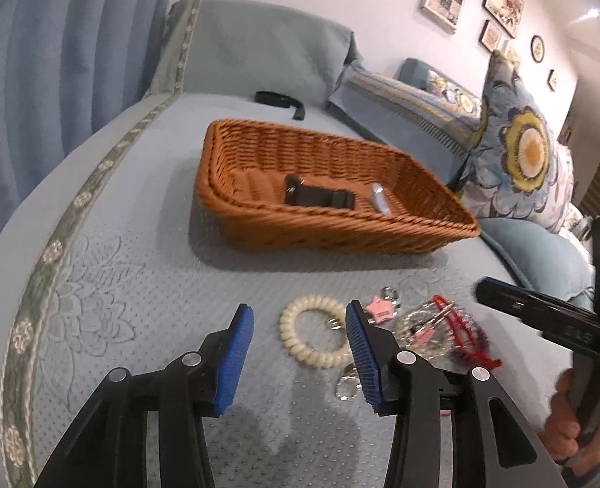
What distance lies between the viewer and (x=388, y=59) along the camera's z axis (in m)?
1.090

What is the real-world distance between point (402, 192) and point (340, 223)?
0.746 ft

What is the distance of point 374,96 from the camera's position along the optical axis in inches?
30.18

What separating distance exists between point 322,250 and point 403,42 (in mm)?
1482

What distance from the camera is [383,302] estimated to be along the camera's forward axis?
19.1cm

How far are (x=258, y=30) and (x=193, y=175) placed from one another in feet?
2.984

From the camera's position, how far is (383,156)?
1.165ft

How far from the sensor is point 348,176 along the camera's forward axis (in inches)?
13.64

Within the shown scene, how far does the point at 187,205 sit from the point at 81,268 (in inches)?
4.88

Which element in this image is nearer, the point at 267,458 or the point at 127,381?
the point at 127,381

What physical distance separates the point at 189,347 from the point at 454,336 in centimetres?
19.6

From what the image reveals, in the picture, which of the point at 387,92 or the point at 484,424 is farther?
the point at 387,92

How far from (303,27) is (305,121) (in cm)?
58.1

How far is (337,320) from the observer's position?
182 mm

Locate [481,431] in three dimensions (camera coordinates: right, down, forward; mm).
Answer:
(45, 46, 39)

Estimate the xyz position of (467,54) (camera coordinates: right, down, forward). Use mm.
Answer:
(1101, -1253, 1074)

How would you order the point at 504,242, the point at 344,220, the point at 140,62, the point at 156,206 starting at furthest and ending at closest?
the point at 140,62 → the point at 504,242 → the point at 156,206 → the point at 344,220

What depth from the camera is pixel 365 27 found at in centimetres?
94.7

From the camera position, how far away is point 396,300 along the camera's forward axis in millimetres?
213

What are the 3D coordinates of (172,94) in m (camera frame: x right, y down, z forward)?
(-0.473, -0.553, 0.756)

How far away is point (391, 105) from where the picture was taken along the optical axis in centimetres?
68.9

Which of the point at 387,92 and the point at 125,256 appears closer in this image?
the point at 125,256

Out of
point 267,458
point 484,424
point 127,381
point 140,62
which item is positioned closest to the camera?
point 484,424
